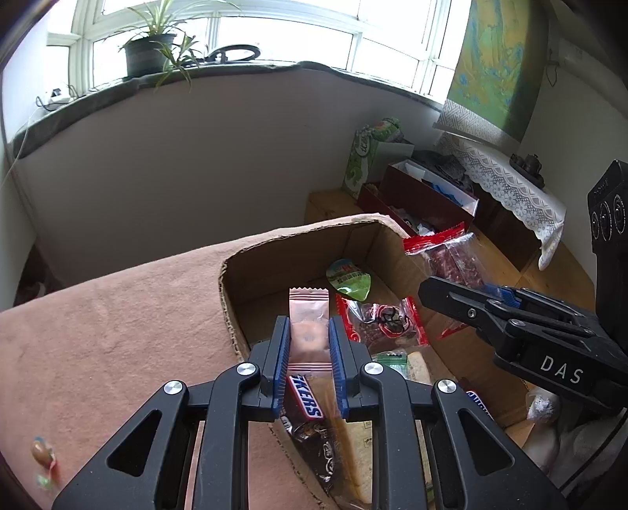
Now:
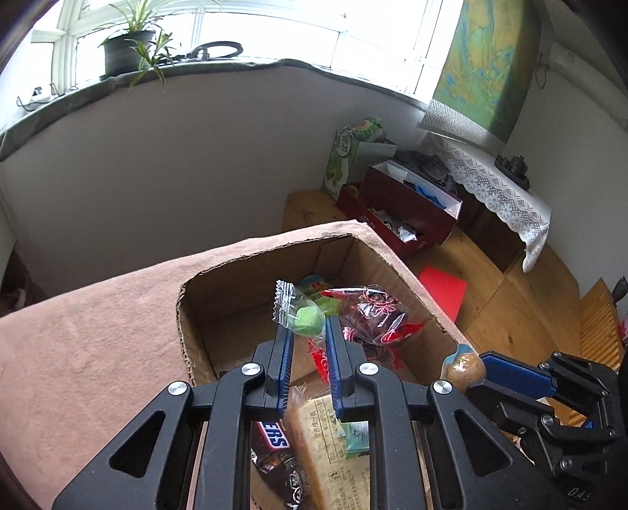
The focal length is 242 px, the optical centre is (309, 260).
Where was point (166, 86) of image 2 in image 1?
[192, 86]
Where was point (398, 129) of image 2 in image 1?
[414, 129]
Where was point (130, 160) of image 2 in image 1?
[155, 158]
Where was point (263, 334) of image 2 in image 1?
hidden
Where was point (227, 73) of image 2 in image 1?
[248, 75]
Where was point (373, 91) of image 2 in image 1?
[390, 92]
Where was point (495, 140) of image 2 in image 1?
[509, 139]
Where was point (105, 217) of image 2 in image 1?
[129, 213]
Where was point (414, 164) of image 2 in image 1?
[431, 164]
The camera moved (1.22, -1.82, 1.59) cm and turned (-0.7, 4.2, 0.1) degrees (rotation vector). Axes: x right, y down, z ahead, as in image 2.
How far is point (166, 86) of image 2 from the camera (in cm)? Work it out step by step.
Match in image 1: (192, 86)
Lens distortion: too large to triangulate
Estimated depth ≈ 36.2 cm
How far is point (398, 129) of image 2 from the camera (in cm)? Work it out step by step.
Match in image 1: (414, 129)
Lens distortion: too large to triangulate
Estimated depth ≈ 83.7 cm
